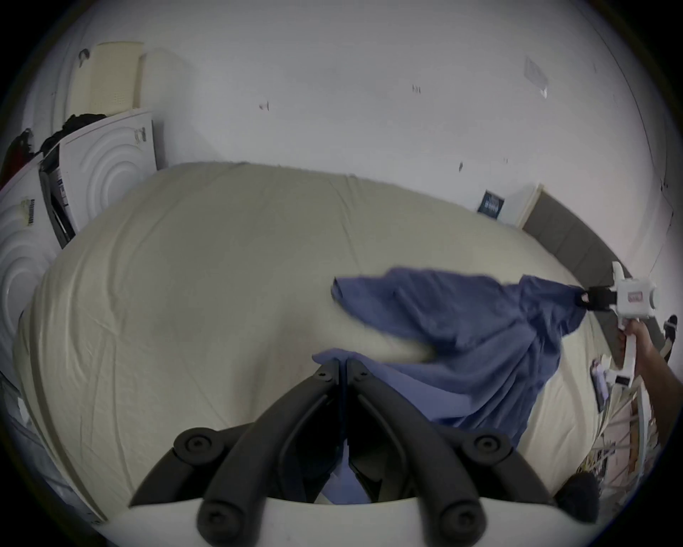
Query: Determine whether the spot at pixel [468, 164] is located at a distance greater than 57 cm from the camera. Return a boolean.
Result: True
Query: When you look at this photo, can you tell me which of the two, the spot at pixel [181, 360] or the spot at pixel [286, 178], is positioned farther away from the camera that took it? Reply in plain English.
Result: From the camera's viewpoint, the farther of the spot at pixel [181, 360] and the spot at pixel [286, 178] is the spot at pixel [286, 178].
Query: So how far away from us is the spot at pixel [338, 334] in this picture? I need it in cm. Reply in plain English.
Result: The distance between the camera and the spot at pixel [338, 334] comes out to 24.8 cm.
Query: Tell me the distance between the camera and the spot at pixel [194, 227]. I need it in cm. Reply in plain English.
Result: In this image, the depth of the spot at pixel [194, 227] is roughly 34.4 cm.
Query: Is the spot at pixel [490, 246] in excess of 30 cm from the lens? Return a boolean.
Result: True
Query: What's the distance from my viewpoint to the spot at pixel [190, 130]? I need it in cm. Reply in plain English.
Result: The distance between the camera and the spot at pixel [190, 130] comes out to 66.4 cm.
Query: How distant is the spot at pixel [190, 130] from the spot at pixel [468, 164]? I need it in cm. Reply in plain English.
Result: Measured in 3D, the distance from the spot at pixel [468, 164] to the spot at pixel [190, 130] is 145.0 cm.
